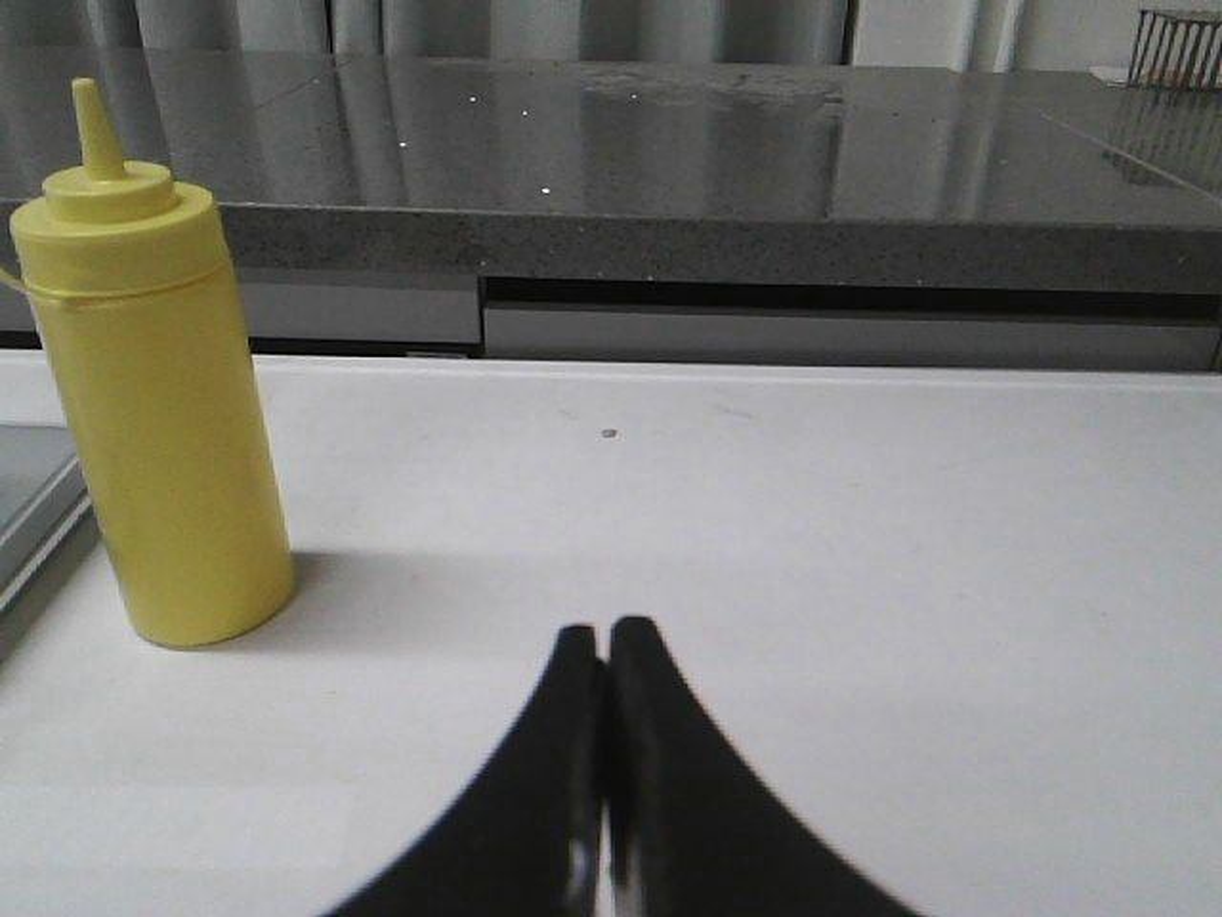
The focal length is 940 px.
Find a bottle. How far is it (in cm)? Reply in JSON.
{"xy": [128, 277], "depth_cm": 28.9}
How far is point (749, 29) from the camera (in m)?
1.078
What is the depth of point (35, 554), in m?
0.375
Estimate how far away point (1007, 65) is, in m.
1.050
